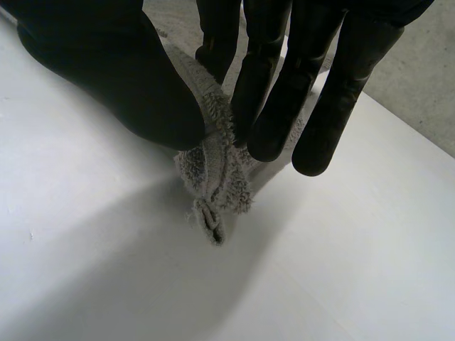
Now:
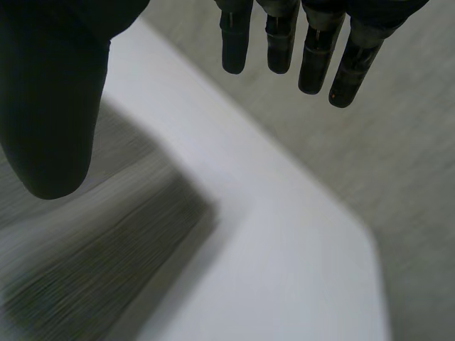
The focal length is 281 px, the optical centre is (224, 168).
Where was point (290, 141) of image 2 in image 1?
[414, 109]
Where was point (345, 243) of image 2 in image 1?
out of view
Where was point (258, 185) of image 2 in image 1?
[388, 153]
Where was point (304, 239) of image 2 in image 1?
[451, 211]
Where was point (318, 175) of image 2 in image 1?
[453, 146]
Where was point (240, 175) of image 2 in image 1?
[368, 143]
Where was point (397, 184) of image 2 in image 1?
out of view
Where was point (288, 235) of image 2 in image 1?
[432, 205]
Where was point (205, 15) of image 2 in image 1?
out of view
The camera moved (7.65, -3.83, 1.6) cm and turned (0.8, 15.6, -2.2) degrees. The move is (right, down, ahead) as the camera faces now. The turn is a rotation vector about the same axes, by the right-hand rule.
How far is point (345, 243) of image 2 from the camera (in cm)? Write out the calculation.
Same point in image 1: out of view, so can't triangulate
Depth ≈ 54.3 cm
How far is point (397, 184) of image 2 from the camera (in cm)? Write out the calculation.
Same point in image 1: out of view, so can't triangulate
Depth ≈ 57.8 cm
